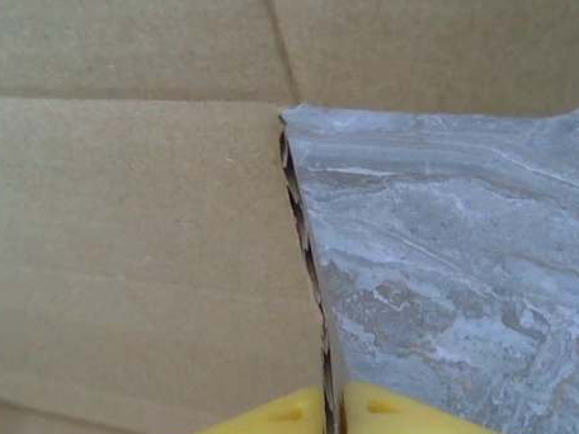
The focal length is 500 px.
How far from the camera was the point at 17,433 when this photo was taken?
285mm

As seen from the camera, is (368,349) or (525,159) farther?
(525,159)

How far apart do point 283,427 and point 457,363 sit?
215mm

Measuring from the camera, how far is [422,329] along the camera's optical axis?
27.9cm

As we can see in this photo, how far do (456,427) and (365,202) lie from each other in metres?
0.284

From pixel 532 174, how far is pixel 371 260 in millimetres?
134

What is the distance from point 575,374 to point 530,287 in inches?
2.18

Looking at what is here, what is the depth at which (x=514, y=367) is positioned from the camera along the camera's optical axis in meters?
0.254

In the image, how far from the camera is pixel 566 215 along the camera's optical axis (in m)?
0.309

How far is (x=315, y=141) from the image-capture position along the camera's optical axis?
0.403 meters

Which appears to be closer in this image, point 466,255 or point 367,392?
point 367,392

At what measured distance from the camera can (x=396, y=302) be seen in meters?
0.293

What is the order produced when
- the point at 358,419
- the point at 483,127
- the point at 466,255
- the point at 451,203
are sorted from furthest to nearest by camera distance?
the point at 483,127 → the point at 451,203 → the point at 466,255 → the point at 358,419

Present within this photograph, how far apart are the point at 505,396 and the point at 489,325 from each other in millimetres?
41

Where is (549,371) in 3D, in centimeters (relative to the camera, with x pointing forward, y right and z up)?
(24.9, 13.7, -8.1)

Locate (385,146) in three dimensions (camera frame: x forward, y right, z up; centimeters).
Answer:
(38.3, 7.5, 5.5)

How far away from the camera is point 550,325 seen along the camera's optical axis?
26.4 centimetres

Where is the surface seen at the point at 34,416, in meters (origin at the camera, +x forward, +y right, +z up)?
(0.290, -0.143, -0.113)

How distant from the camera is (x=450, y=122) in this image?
38.8 cm

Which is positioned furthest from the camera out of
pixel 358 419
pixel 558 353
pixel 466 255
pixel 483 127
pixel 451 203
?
pixel 483 127

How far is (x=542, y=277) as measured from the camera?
28.4 cm

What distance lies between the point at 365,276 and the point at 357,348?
0.161ft

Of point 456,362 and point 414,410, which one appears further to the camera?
point 456,362
